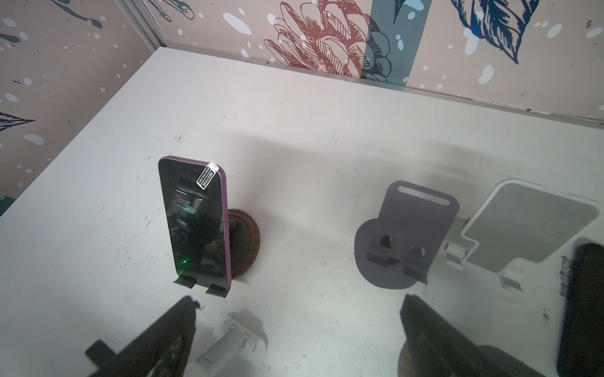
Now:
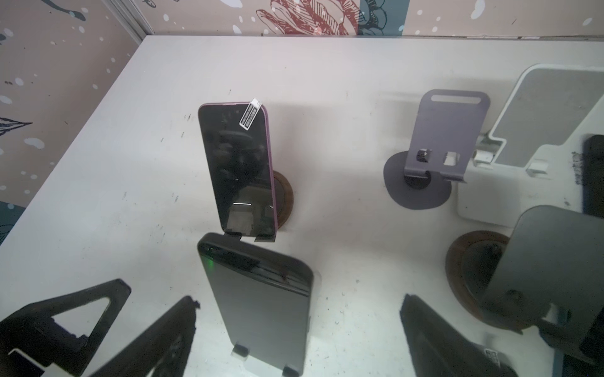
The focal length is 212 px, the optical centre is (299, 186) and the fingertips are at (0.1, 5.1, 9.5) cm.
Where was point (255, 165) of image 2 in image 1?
[209, 223]
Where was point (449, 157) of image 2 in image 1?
[417, 247]
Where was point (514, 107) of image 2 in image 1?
[488, 214]
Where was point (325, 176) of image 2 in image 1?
[295, 230]
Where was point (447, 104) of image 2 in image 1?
[414, 198]
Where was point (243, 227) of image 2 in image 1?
[197, 277]
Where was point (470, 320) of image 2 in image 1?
out of view
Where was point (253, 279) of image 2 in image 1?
out of view
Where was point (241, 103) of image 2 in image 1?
[199, 164]
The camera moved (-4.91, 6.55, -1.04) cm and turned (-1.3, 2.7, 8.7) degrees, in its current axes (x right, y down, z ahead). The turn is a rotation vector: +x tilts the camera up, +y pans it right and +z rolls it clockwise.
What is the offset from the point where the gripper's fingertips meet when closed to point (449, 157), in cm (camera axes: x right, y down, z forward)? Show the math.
Same point in image 1: (417, 247)
Lens distortion: small, but non-square pixels can throw off triangulation
Depth by eye ≈ 22.3 cm
Right of the camera ≈ 15.8 cm
Down from the camera ≈ -2.8 cm
Offset = (right, down, depth) - fingertips = (15.8, -2.8, 22.3) - (0.1, 5.1, 9.5) = (15.7, -7.9, 12.8) cm
Is that point where the fingertips would close? no
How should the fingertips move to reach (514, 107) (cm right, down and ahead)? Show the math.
Same point in image 1: (488, 214)
Lens distortion: small, but non-square pixels can throw off triangulation
Depth by eye ≈ 20.4 cm
Right of the camera ≈ 20.7 cm
Down from the camera ≈ -7.1 cm
Offset = (right, down, depth) - fingertips = (20.7, -7.1, 20.4) - (0.1, 5.1, 9.5) = (20.6, -12.2, 10.9) cm
Is that point where the fingertips would close? no
